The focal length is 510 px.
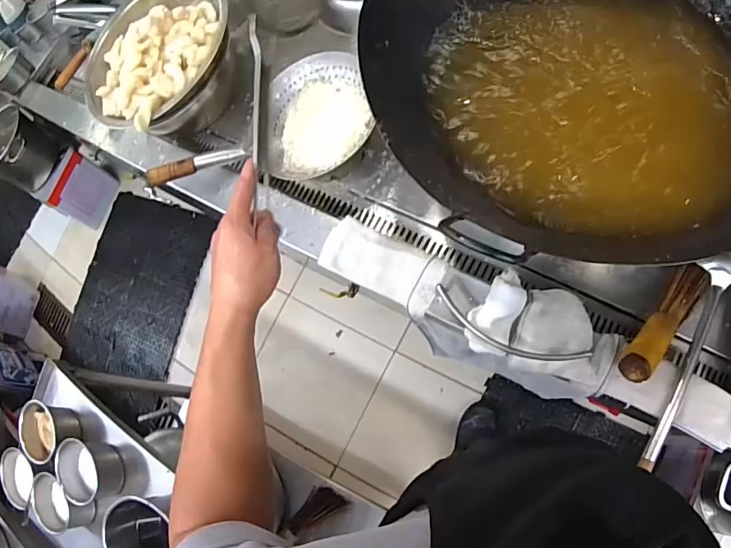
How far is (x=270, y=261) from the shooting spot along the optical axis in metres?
0.455

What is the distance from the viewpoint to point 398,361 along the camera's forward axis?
1.551 m

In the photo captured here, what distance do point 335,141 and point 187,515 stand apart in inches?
26.38

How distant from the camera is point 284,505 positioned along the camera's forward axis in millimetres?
1299

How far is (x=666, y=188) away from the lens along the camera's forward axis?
0.564 m

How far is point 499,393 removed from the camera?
4.769 feet

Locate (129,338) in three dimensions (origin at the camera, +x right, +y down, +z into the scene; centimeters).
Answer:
(-96.4, 25.1, 186.7)

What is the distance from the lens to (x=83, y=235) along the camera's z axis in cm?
210.7

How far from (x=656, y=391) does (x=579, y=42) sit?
0.553 metres

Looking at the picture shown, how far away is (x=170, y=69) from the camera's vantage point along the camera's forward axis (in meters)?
0.873

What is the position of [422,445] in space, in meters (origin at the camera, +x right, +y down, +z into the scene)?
(0.160, 0.513, 1.446)

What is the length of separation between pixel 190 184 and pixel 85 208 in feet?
4.775

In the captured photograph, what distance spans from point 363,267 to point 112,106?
24.42 inches

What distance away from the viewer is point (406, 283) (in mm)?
779

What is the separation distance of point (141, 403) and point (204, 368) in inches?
63.24

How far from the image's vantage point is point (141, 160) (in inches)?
39.65

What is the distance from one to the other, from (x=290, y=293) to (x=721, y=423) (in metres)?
1.368

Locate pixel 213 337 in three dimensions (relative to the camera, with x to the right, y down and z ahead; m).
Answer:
(-0.135, 0.054, 0.426)
